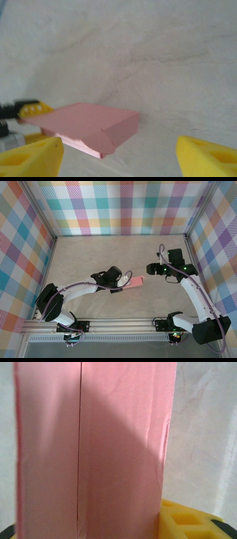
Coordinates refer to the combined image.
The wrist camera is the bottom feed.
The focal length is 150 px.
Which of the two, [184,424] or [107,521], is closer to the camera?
[107,521]

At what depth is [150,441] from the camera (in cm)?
6.3

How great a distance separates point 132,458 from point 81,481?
0.078 feet

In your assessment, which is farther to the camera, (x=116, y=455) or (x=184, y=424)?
(x=184, y=424)

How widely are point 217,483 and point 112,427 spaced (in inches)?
5.94

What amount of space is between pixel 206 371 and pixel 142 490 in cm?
17.1

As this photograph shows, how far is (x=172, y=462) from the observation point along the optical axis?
0.166 meters

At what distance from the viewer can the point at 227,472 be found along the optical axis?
152 mm

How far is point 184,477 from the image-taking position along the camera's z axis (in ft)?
0.531

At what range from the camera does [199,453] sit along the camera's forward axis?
16.0 cm

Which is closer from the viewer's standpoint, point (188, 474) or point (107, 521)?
point (107, 521)

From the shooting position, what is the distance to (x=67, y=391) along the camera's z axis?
0.180 feet

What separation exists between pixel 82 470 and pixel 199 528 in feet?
0.172

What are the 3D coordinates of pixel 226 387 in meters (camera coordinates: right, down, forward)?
(0.120, -0.069, 0.157)

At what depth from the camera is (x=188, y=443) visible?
16.3 centimetres

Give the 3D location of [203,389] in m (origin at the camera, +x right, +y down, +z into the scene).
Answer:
(0.098, -0.070, 0.162)

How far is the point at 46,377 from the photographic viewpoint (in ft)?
0.168
